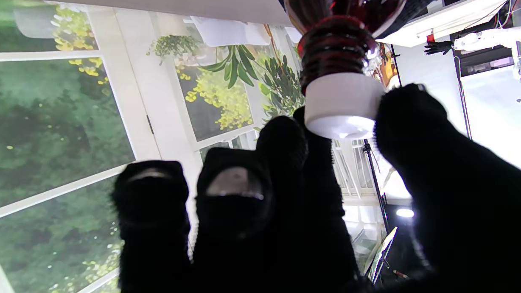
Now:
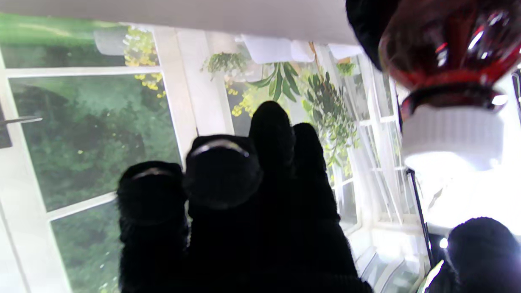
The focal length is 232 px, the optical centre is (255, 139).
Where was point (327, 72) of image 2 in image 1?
[284, 55]
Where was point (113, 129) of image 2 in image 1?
[47, 120]
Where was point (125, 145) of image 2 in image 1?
[65, 138]
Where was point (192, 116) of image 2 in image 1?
[141, 103]
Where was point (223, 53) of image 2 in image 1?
[171, 35]
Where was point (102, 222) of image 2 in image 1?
[45, 221]
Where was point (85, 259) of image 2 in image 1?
[29, 261]
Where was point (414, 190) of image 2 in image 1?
[370, 165]
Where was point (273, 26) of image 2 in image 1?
[223, 8]
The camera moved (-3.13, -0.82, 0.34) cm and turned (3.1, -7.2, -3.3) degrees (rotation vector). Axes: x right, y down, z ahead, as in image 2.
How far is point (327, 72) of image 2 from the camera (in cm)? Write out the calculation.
Same point in image 1: (284, 55)
Lens distortion: small
With the camera's turn undone = (284, 55) rotated by (-3.1, 7.2, 3.3) degrees = (318, 70)
Shift in x = 318 - 327 = -9 px, too small to triangulate
Estimated depth ~ 87.4 cm
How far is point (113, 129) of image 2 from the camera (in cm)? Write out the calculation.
Same point in image 1: (47, 120)
Lens distortion: small
With the camera's turn undone = (47, 120) rotated by (-3.1, 7.2, 3.3) degrees = (96, 124)
Shift in x = 96 - 113 = -17 px
Pixels from centre = 96 - 255 = -159 px
Depth = (focal length * move right - pixels from centre * move ahead) / shift = (232 * (-3.13) - (-159) * 0.34) / (-17) = (-726.16 - (-54.06)) / (-17) = -672.1 / (-17) = 39.5 cm
